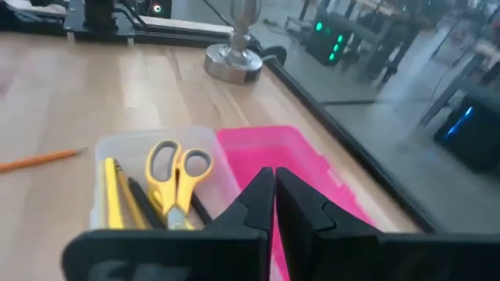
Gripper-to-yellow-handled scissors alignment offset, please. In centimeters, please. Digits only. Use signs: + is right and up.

(-9.3, -8.5)

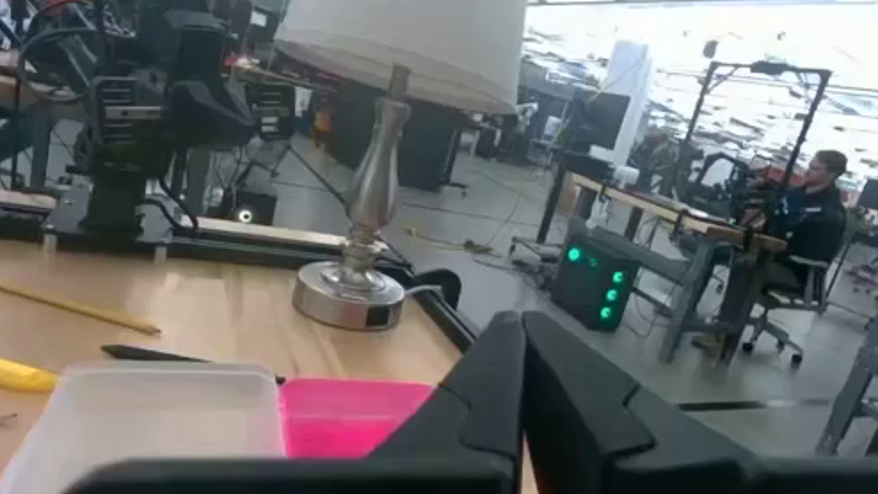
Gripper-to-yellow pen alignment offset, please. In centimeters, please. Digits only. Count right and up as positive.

(-32.8, -16.1)

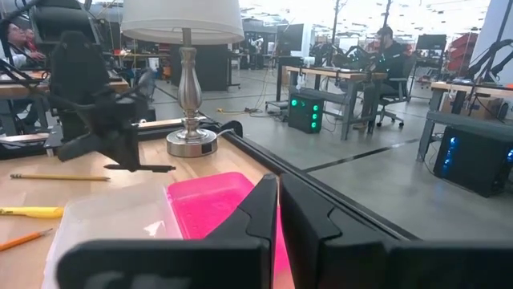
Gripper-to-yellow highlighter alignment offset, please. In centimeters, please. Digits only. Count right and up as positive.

(-34.2, -17.5)

